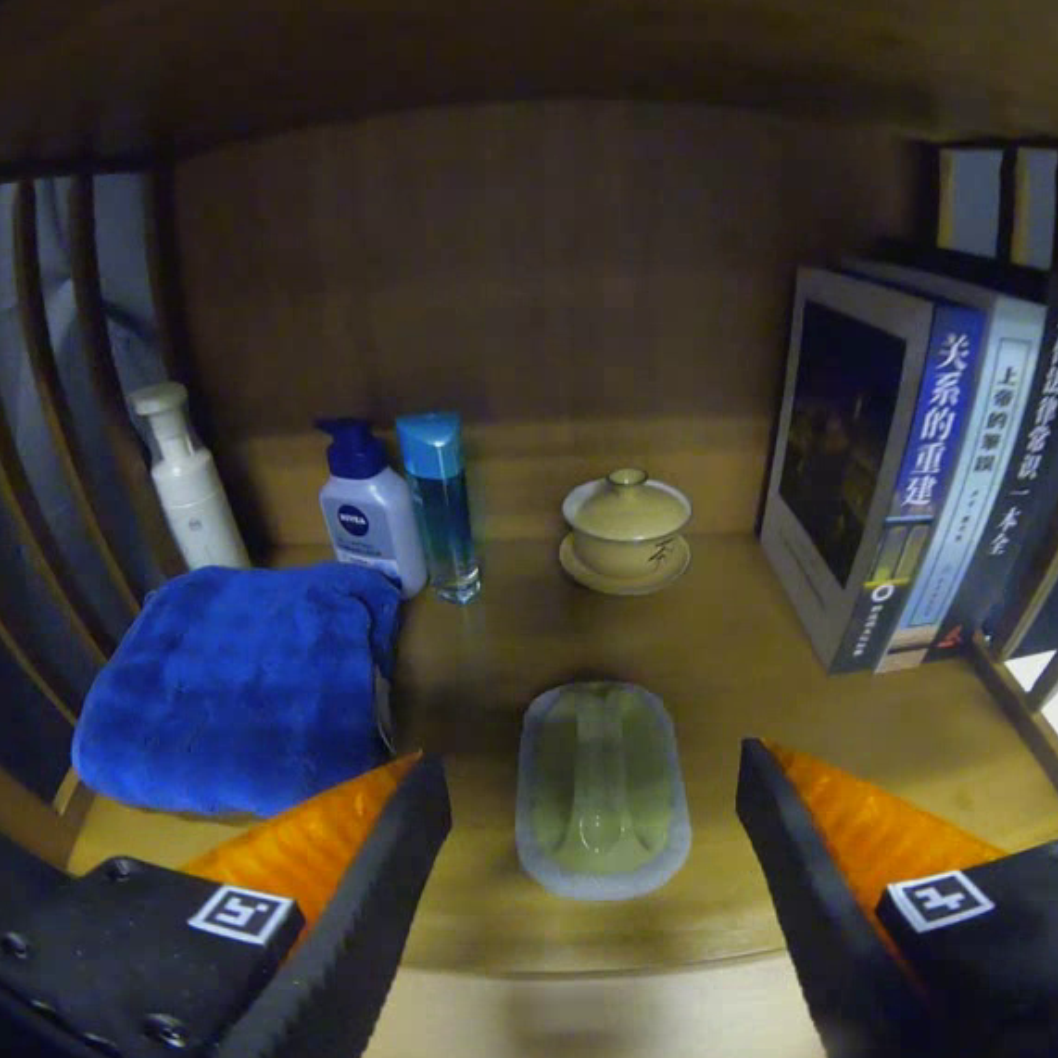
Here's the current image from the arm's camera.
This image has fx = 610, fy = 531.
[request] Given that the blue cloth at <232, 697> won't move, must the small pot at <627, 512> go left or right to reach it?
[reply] left
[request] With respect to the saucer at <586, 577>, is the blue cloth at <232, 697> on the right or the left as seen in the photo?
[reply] left
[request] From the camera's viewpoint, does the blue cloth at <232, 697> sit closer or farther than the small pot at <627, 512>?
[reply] closer
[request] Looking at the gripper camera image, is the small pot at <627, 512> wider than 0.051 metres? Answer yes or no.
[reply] yes
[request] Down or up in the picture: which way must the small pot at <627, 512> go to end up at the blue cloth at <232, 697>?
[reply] down
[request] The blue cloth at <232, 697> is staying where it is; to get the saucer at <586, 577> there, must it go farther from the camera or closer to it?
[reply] closer
